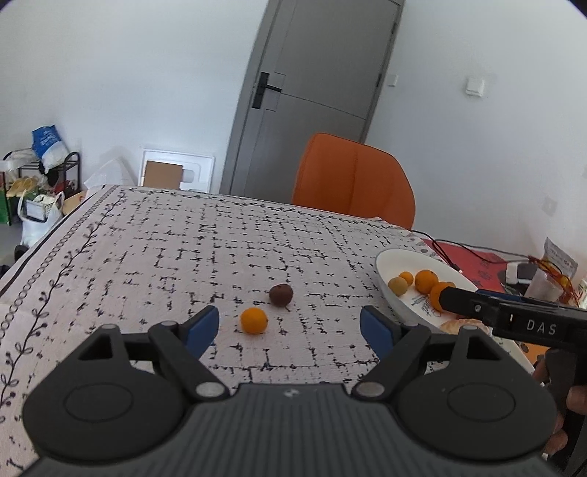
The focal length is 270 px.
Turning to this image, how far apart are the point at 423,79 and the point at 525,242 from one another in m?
1.042

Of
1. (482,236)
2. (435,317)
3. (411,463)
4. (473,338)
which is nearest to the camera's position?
(411,463)

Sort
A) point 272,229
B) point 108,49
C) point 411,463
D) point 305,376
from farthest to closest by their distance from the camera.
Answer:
point 108,49 > point 272,229 > point 305,376 > point 411,463

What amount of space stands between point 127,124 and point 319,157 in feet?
4.349

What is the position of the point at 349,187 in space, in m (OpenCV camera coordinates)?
(0.191, -0.190, 0.878)

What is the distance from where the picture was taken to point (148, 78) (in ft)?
4.070

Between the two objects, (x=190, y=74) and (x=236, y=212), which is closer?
(x=236, y=212)

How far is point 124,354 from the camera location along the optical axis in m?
0.067

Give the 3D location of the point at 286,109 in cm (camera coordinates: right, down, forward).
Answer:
(-2.8, -83.5, 154.3)

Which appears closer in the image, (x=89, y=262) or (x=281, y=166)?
(x=89, y=262)

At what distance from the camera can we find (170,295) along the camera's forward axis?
24.5 cm

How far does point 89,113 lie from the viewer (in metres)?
1.220

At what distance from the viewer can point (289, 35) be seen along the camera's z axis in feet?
4.255

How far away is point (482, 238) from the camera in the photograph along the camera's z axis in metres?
0.874

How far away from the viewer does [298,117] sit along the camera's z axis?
1.585 m

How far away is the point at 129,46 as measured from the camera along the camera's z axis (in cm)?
109.0

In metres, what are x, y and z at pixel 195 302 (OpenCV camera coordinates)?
(-0.094, 0.057, 0.251)

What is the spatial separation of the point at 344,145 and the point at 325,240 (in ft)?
1.710

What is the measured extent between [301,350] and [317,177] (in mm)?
609

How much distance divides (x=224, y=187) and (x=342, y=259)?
4.720ft

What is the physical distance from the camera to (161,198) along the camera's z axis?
1.438 feet

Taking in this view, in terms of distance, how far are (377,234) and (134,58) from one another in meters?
1.674

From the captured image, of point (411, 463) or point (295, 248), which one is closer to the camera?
point (411, 463)
